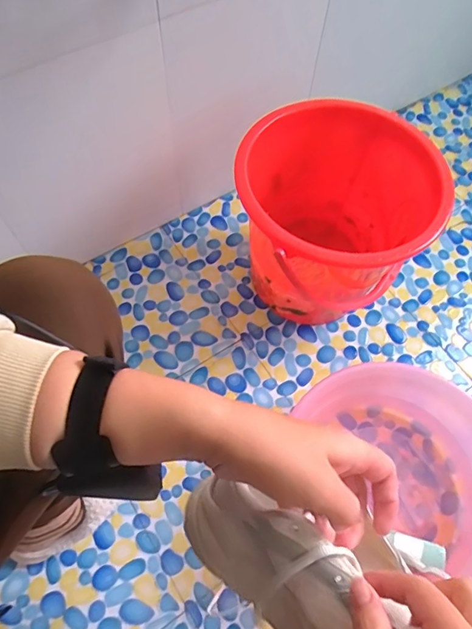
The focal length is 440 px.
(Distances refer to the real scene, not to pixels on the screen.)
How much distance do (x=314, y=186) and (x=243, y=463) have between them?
673 mm

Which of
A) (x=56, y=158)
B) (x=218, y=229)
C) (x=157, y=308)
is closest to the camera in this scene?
(x=56, y=158)

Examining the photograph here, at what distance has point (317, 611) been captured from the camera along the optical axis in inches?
11.22

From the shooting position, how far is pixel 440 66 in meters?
1.07

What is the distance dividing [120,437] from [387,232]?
0.67 meters

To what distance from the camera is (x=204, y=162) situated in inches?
33.97

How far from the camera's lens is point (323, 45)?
0.79 meters

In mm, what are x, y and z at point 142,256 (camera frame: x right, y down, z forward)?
(-188, -117, 889)

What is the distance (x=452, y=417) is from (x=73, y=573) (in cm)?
63.0

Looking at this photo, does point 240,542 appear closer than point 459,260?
Yes

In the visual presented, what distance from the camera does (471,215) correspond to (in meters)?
0.97

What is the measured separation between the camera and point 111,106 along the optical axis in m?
0.64

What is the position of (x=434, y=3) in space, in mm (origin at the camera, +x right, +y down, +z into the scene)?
(408, -639, 906)

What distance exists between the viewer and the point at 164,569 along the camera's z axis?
0.65 metres

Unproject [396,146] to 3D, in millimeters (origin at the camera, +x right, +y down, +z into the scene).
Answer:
(251, -262, 688)

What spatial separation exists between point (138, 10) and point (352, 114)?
1.116ft

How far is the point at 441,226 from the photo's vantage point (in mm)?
596

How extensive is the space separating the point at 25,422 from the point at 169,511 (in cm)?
48.1

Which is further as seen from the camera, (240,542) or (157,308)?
(157,308)

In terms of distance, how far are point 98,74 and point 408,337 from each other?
677 mm

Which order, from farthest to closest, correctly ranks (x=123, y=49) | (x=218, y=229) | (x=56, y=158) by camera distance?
(x=218, y=229), (x=56, y=158), (x=123, y=49)

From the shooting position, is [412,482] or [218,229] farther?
[218,229]

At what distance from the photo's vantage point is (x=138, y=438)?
0.882 feet
